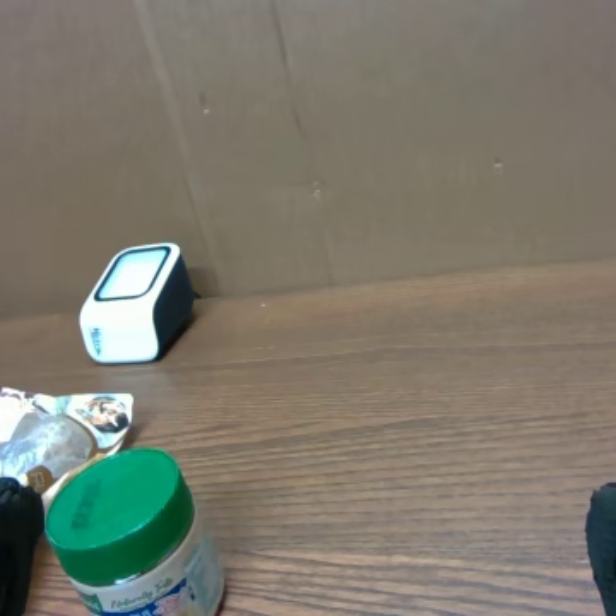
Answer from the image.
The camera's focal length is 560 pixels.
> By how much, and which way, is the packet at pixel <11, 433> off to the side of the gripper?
Just about 23 cm to the left.
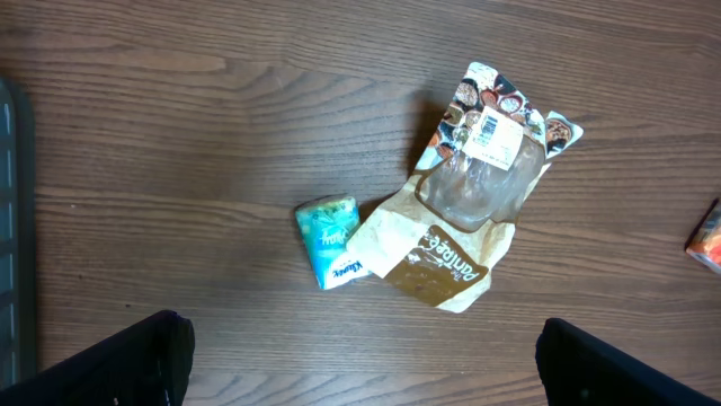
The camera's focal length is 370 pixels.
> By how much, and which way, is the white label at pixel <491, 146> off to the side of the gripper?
Just about 10 cm to the right.
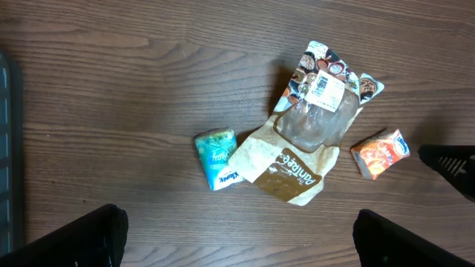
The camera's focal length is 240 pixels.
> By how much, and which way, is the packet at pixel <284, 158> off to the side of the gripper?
Just about 6 cm to the right.
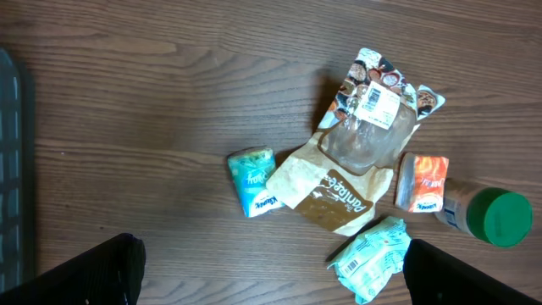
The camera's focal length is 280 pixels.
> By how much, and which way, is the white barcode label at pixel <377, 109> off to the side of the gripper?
Just about 11 cm to the right.
